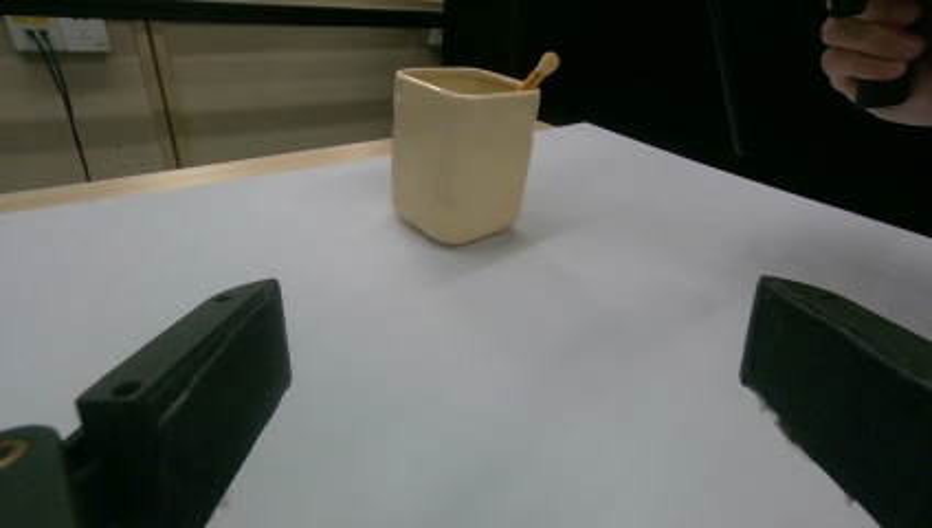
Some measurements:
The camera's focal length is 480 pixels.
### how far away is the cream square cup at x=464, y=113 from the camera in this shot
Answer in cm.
It's 29.3 cm away.

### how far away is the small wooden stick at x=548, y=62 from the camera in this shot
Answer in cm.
It's 32.1 cm away.

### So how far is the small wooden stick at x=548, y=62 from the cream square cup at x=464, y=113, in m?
Somewhere around 0.076 m.

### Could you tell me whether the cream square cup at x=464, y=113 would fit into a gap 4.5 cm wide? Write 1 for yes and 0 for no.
0

